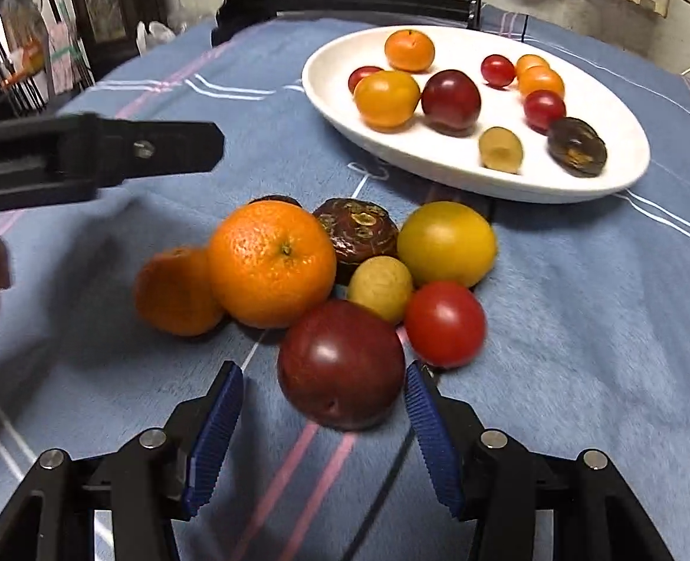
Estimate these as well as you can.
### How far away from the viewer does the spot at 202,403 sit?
3.6 in

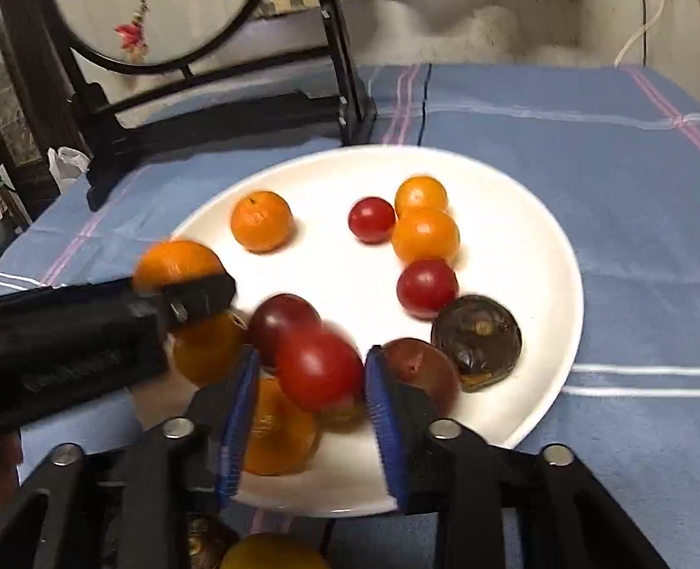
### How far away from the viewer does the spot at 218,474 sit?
2.8 in

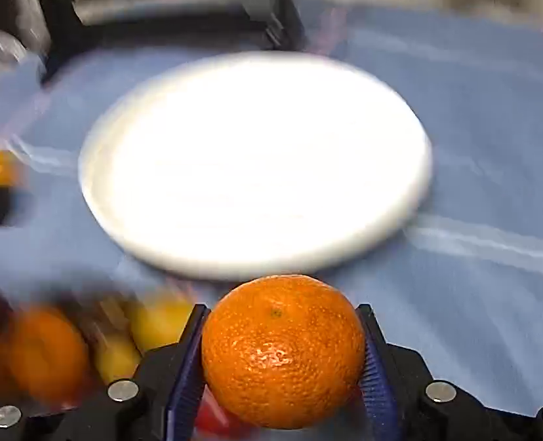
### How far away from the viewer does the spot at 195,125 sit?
14.0 in

